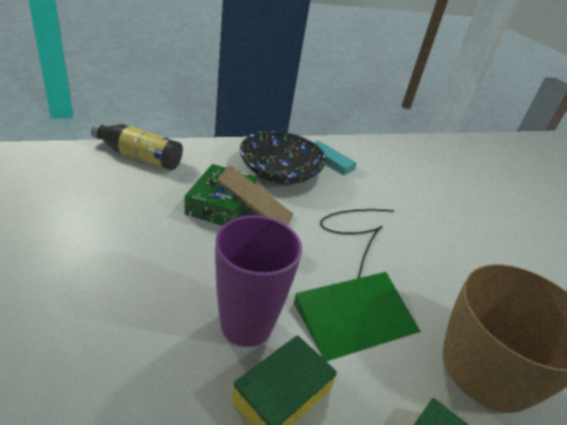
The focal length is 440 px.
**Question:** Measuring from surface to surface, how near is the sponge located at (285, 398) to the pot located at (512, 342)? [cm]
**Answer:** 15.2 centimeters

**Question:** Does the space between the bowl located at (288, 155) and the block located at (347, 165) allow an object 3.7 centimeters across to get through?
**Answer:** No

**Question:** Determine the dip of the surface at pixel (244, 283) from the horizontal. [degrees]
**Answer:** 87 deg

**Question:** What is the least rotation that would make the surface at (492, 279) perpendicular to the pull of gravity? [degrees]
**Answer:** 86 deg

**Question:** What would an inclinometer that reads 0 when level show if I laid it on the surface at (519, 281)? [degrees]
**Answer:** 87 deg

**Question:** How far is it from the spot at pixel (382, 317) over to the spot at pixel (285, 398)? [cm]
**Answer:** 20.9 centimeters

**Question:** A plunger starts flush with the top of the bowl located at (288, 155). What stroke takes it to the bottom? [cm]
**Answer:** 4.2 centimeters

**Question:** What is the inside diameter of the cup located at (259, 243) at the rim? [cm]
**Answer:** 9.0 centimeters

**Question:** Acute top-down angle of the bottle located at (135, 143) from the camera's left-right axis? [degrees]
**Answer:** 19 deg

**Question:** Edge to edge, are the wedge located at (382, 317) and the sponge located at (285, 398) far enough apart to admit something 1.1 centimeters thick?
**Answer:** Yes

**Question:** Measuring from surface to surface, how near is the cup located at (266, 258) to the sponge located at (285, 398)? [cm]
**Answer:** 2.8 centimeters

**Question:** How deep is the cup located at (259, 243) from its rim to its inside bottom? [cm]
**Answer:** 14.1 centimeters

